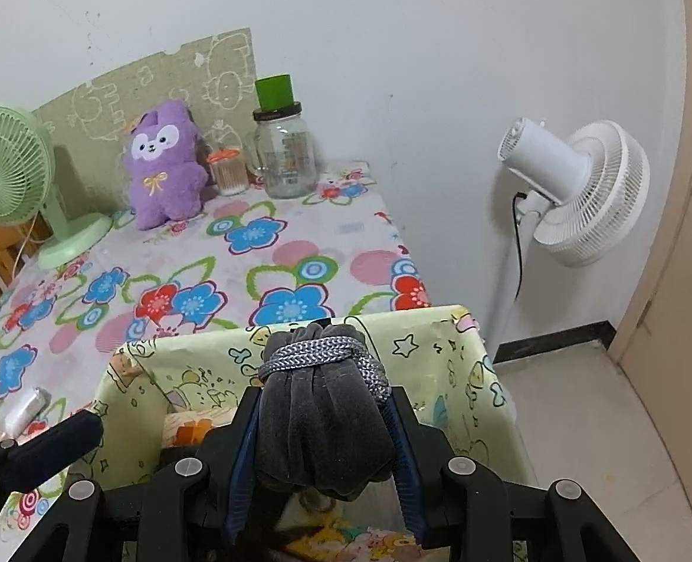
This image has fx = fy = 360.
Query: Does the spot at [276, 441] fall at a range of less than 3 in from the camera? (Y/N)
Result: N.
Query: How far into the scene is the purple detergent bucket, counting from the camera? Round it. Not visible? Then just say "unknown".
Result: unknown
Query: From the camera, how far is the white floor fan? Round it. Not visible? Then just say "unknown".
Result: 20 in, roughly.
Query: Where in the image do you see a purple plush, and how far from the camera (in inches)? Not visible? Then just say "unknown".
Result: [165, 170], 20 in
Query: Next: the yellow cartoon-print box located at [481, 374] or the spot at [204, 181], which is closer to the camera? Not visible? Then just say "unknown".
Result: The yellow cartoon-print box located at [481, 374] is nearer.
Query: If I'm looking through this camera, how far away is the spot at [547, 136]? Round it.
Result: I'd estimate 19 in.
